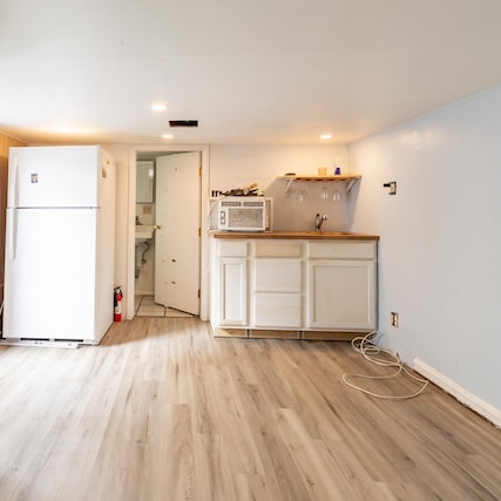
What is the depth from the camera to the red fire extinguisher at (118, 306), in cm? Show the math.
Edge pixels: (118, 286), (117, 322)
Physical size across the view: about 38.7 cm
Apparent size = sqrt((118 - 117)^2 + (322 - 286)^2) = 36 px
Focal length: about 330 px
Distance = focal length * physical size / apparent size = 330 * 38.7 / 36 = 354.8 cm
